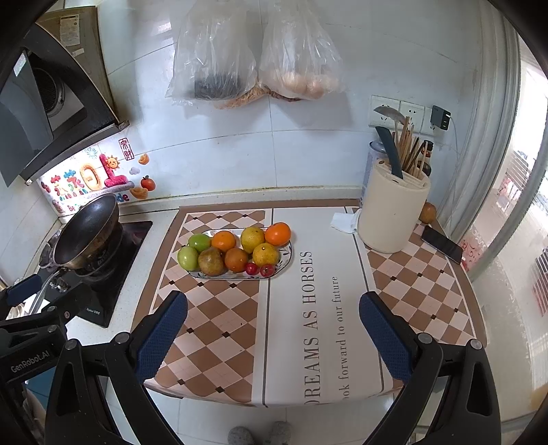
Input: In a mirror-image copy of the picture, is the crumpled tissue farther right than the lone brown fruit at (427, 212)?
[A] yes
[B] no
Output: [A] yes
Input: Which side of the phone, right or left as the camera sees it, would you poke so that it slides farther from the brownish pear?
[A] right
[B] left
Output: [B] left
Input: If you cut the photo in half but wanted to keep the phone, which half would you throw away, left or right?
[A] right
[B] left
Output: [B] left
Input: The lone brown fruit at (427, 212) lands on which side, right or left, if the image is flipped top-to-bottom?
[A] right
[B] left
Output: [A] right
